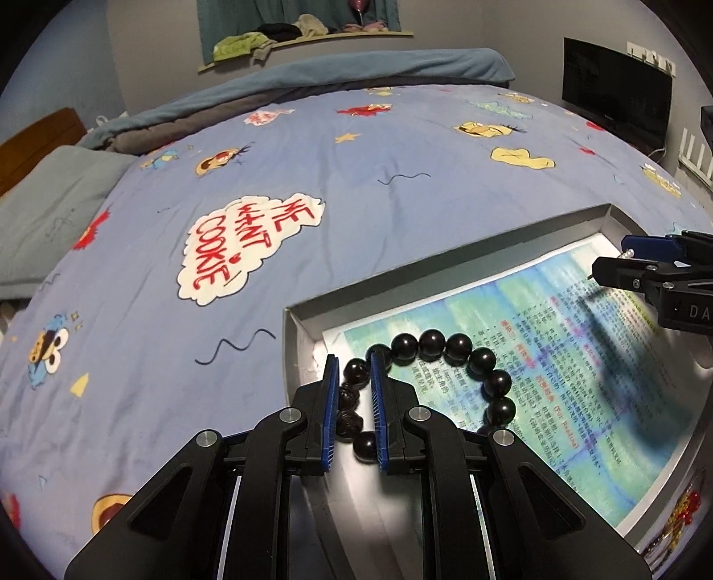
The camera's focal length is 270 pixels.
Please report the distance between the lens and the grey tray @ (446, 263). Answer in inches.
About 6.1 inches from the camera.
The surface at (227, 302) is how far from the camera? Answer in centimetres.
I'd say 18.9 centimetres.
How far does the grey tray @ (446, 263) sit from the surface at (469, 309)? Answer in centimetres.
They're about 3.3 centimetres apart.
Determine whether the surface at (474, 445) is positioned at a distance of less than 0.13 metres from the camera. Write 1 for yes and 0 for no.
1
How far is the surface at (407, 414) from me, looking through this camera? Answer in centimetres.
Somewhere near 7.6 centimetres.
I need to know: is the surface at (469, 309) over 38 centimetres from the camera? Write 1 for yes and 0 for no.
0
